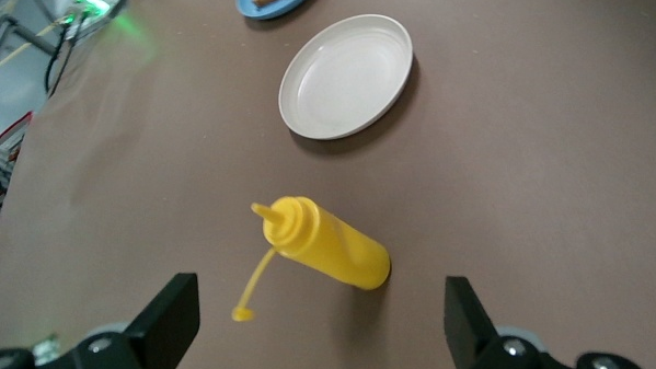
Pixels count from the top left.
hand lined up w/ the plate @ 346,77 to within 2 inches? Reply YES or NO.
NO
hand lined up w/ the yellow squeeze bottle to within 2 inches? Reply YES or NO.
YES
Quick check: fingertips to the yellow squeeze bottle, along the approach axis, how far in inches? Number only.
5.4
